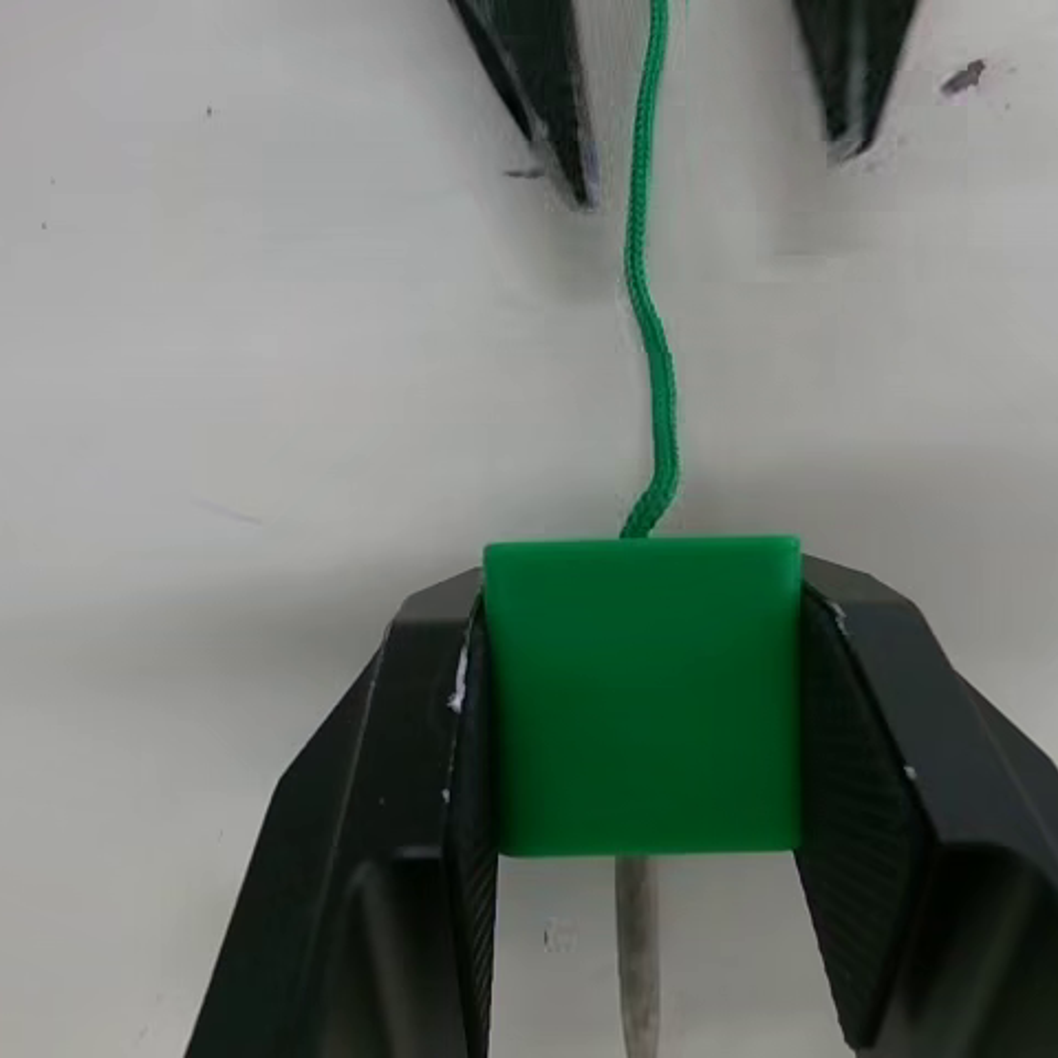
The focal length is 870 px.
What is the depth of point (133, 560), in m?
0.107
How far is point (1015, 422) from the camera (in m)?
0.108
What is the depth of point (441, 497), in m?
0.107
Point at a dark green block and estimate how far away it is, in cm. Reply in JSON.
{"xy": [644, 655], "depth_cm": 7.8}
